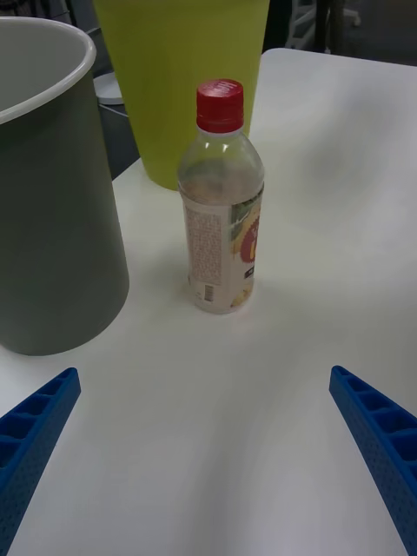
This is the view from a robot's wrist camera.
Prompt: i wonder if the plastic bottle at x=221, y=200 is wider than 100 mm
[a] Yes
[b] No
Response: [b] No

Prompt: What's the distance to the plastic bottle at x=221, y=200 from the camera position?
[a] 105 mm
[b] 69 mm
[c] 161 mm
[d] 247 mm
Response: [d] 247 mm

